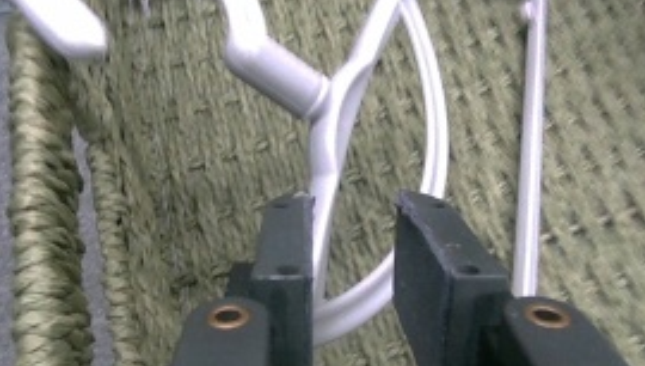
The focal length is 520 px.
> I need to know: is the basket at pixel (170, 180) over 0.11 m from the camera?
A: Yes
B: No
A: Yes
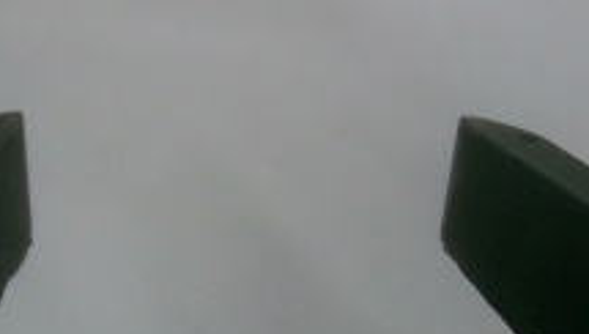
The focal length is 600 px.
> I need to know: is the point at (505, 247) over 0.05 m from the camera?
A: Yes
B: No
A: Yes
